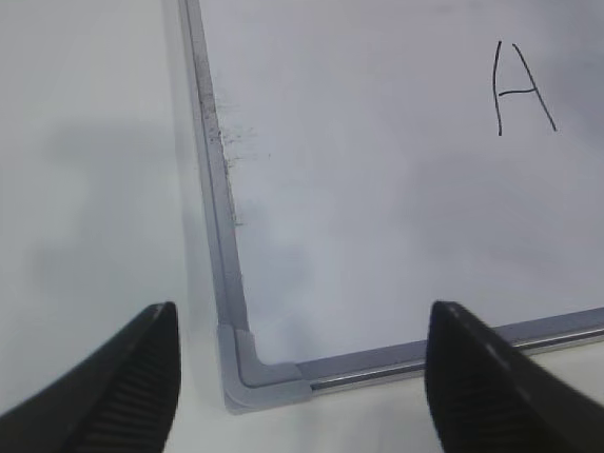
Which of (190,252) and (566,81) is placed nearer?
(190,252)

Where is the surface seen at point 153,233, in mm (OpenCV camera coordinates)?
(-97, 4, 337)

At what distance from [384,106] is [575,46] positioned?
0.175 m

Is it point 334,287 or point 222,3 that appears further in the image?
point 222,3

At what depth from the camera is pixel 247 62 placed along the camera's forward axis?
1.335ft

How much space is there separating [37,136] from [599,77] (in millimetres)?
430

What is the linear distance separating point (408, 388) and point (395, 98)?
0.697 ft

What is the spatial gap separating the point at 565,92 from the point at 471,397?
0.379 metres

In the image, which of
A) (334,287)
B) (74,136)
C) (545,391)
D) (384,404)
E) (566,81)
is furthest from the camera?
(566,81)

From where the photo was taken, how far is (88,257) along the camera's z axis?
12.90 inches

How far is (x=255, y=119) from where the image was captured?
1.249ft

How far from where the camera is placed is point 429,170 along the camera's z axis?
1.198 ft

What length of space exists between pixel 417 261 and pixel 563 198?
11.5cm

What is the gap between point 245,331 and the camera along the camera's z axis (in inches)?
12.06

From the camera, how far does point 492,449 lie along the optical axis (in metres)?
0.087

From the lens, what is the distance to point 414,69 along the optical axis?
1.343ft

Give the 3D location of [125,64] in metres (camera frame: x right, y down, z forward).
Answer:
(-0.139, -0.128, 0.404)

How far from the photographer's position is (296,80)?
400 mm

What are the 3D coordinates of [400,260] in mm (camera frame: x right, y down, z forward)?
(62, 22, 332)

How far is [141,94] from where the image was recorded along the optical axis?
0.391 m

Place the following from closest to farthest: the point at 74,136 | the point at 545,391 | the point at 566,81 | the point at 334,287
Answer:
the point at 545,391
the point at 334,287
the point at 74,136
the point at 566,81

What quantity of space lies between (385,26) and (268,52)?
0.102 m

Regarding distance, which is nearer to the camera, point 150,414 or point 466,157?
point 150,414
